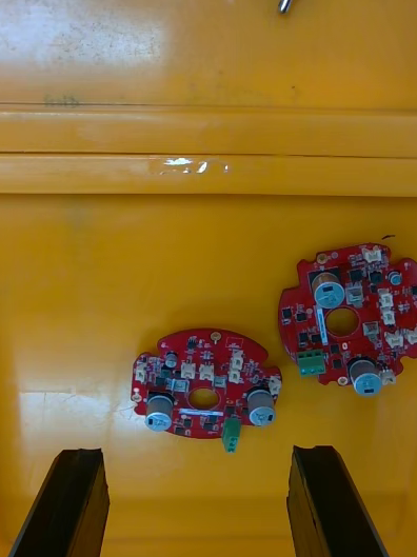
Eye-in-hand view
Looking through the camera, the spot at pixel (134, 362) is about 10.1 in away.
Seen from the camera, of the spot at pixel (174, 106) and the spot at pixel (170, 479) the further one is the spot at pixel (170, 479).
The distance between the lens and the spot at pixel (249, 148) is 6.2 in.
In this image, the depth of the spot at pixel (281, 556) is roughly 12.3 in.
The camera sees the spot at pixel (193, 48) at a depth of 7.9 in.
The spot at pixel (202, 101) lies at roughly 8.2 in from the camera.
distance from the spot at pixel (134, 362) to the spot at pixel (170, 479) is roughly 4.0 in
